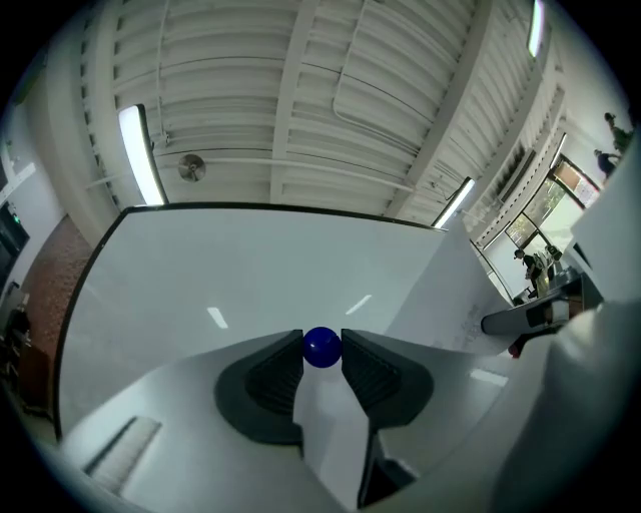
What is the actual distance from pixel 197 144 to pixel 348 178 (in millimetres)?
1392

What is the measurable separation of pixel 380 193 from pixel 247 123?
150.3 centimetres

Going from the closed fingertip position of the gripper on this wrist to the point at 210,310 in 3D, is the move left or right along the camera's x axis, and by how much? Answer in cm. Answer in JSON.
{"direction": "left", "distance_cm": 12.1}

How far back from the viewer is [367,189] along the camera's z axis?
1.570m

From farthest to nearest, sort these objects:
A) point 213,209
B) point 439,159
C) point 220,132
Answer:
point 439,159, point 220,132, point 213,209

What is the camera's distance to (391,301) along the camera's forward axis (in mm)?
202

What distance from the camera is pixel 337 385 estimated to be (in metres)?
0.119

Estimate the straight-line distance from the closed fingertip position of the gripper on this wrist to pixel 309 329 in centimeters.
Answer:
5.1

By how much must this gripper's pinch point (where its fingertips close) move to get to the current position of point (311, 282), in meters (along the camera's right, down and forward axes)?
(-0.018, -0.021, 0.079)

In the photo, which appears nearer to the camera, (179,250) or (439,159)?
(179,250)

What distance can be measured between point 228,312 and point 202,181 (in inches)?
59.76

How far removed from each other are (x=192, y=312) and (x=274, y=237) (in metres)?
0.144

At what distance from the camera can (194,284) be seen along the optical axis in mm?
143

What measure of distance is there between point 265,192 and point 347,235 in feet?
4.394

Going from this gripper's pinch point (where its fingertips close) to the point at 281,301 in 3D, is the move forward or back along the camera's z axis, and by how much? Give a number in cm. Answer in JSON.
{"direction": "forward", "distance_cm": 5.3}

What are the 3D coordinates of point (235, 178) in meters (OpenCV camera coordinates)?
(-0.744, -0.688, 1.157)

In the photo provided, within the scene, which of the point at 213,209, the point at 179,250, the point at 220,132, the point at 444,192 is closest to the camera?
the point at 179,250

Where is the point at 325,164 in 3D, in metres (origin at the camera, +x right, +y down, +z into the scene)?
(0.047, -0.835, 1.256)

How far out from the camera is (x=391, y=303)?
7.83 inches

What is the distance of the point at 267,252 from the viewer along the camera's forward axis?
0.655ft

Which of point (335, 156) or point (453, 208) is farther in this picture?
point (453, 208)

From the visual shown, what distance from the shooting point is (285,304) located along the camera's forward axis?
0.162 meters

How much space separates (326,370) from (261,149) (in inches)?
56.08

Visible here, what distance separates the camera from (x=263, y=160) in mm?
932

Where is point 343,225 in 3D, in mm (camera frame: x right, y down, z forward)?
(45, -59, 287)

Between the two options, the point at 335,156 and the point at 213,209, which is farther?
the point at 335,156

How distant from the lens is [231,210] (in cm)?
23.4
